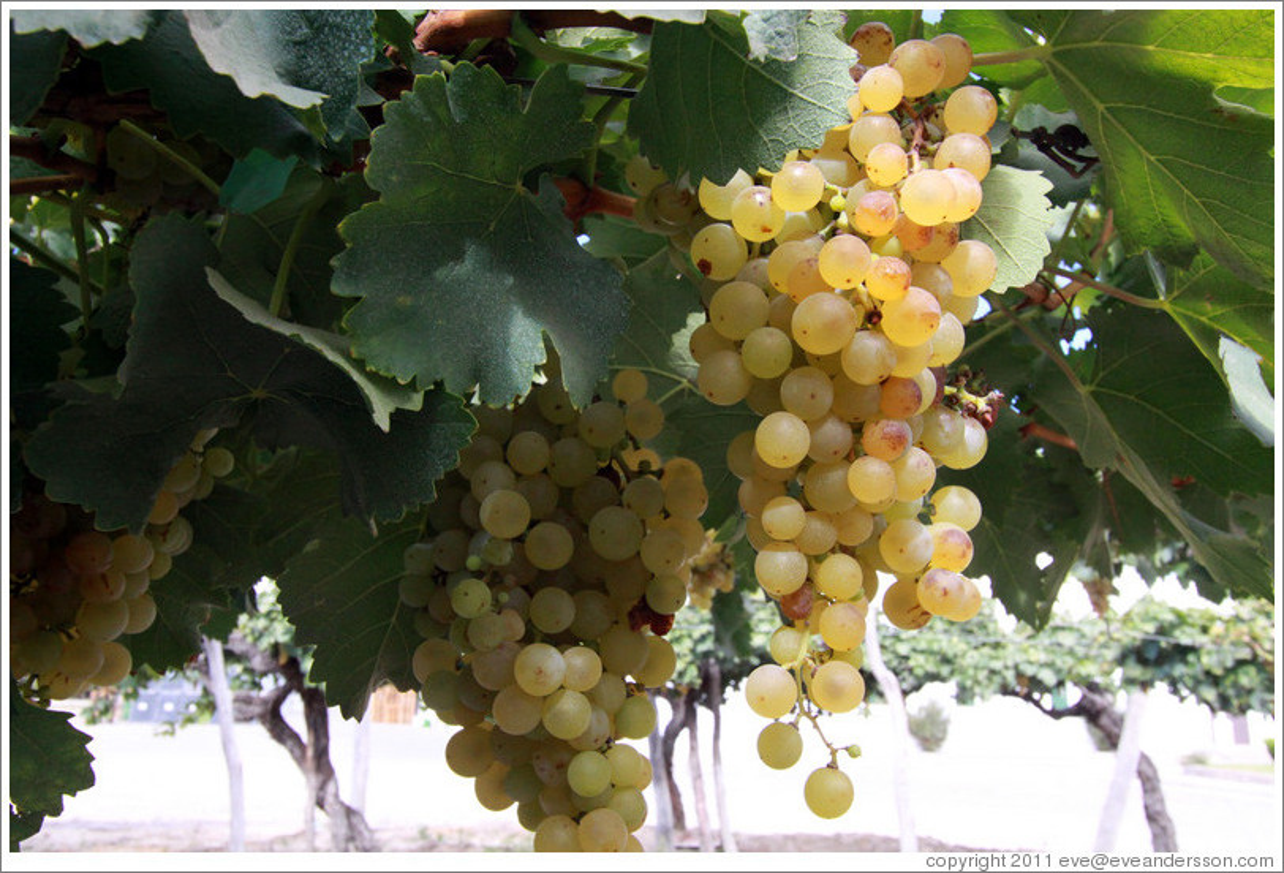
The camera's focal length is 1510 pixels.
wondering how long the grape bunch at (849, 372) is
About 9.6 in
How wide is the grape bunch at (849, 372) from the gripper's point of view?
About 3.7 in
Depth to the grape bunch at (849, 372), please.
About 17.8 in
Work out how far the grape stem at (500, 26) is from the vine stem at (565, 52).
About 0.9 in
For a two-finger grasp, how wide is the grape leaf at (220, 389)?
About 5.0 in
